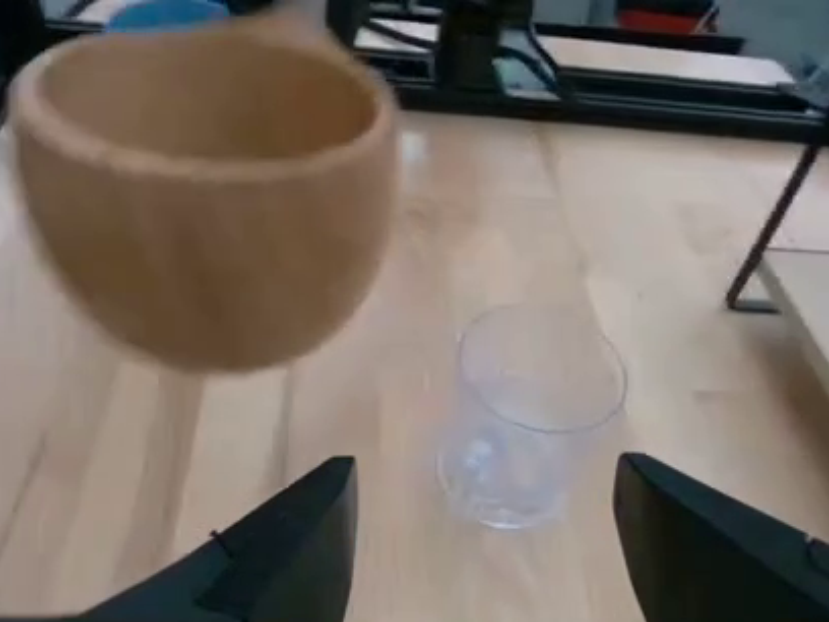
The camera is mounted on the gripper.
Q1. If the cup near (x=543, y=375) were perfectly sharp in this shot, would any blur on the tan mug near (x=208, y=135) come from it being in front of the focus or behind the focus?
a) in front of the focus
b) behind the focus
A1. a) in front of the focus

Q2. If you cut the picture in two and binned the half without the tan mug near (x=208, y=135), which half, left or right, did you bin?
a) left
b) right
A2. b) right

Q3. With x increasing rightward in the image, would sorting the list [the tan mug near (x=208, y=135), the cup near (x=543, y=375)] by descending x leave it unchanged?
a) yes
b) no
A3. b) no

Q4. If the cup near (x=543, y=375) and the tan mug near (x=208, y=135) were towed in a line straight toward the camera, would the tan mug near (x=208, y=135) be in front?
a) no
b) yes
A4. b) yes

